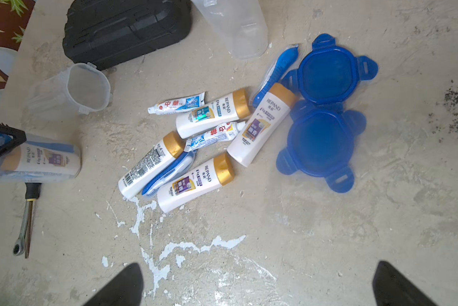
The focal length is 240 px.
* **estimated width of the bottle seen at (273, 110):** 36 millimetres
* **object length the bottle seen at (273, 110):** 118 millimetres
* **depth to the blue lid seen at (330, 73):** 345 millimetres
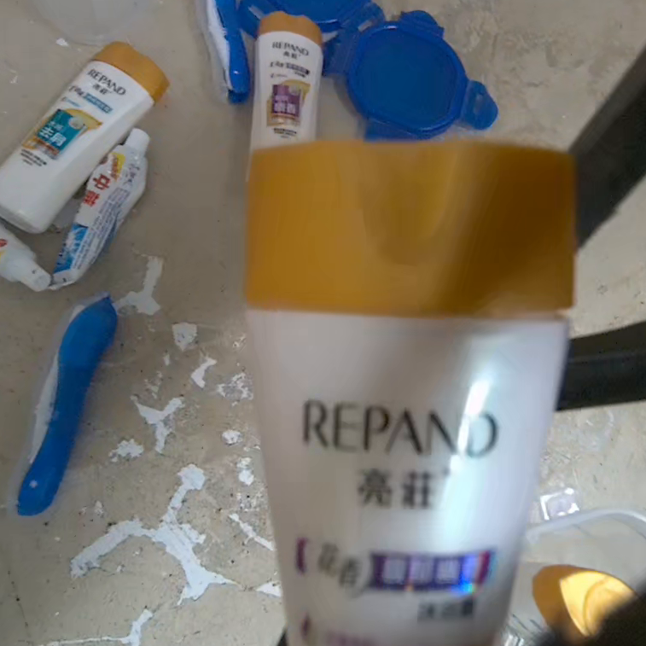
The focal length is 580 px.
* **object length the white bottle seen at (119, 84):** 120 millimetres
* **depth to the white bottle seen at (119, 84):** 331 millimetres
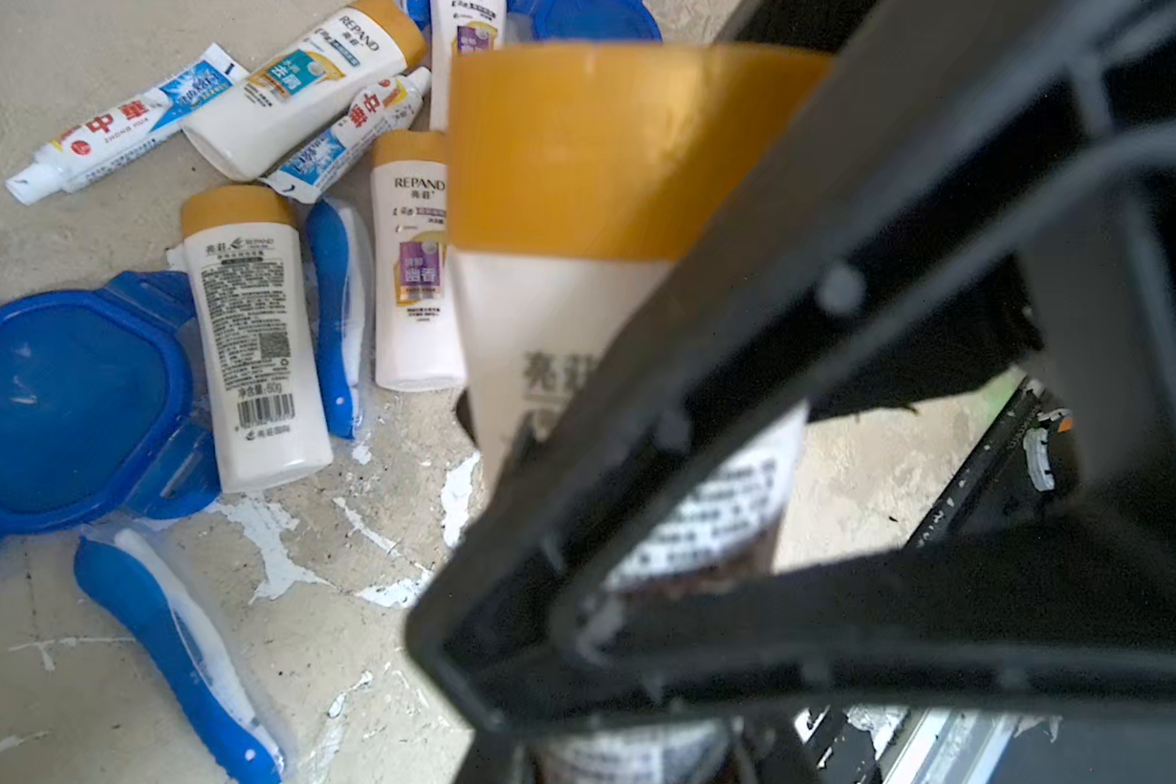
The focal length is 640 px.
* **depth to the white bottle seen at (244, 264):** 264 millimetres
